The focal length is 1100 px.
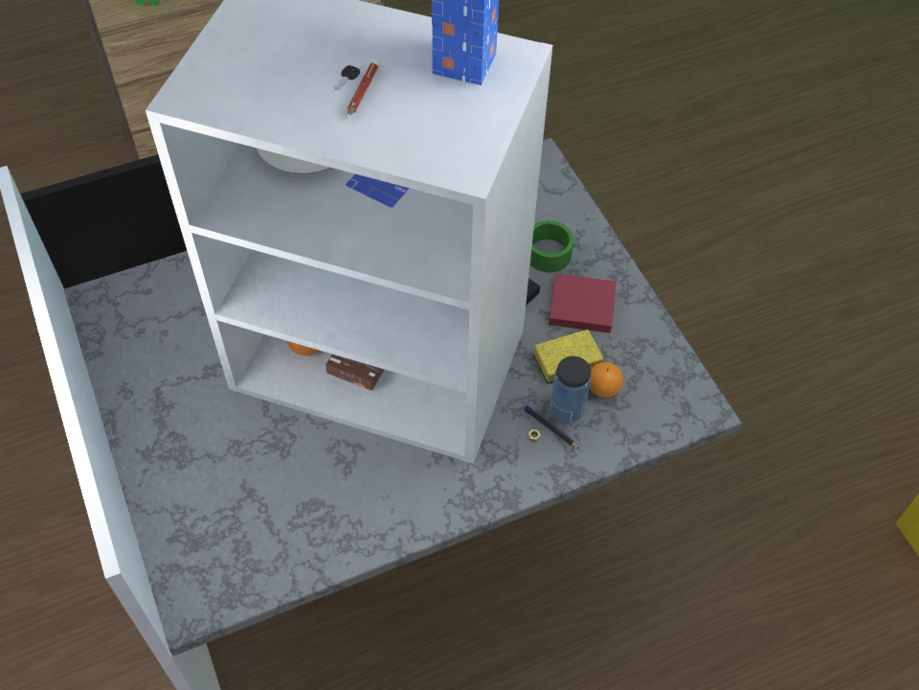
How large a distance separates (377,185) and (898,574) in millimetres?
1846

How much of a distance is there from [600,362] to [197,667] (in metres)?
0.987

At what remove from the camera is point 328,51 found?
59.76 inches

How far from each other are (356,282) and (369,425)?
0.268 m

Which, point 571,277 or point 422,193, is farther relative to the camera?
point 571,277

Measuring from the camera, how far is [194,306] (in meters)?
2.119

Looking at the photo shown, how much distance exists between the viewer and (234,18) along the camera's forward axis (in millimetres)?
1554

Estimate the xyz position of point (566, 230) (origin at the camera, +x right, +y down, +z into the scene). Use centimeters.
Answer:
(21.0, -22.5, 217.6)

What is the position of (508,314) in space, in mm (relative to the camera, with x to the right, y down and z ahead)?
(82, -50, 1848)

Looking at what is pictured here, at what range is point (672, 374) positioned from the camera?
6.709 ft

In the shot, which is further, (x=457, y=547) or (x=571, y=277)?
(x=457, y=547)

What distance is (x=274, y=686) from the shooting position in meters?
2.604

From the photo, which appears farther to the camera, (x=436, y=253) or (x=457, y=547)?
(x=457, y=547)

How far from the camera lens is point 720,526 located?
285.2 centimetres

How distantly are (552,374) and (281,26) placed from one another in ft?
2.613

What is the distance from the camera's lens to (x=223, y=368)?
1.956 m

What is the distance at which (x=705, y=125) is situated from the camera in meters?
3.677
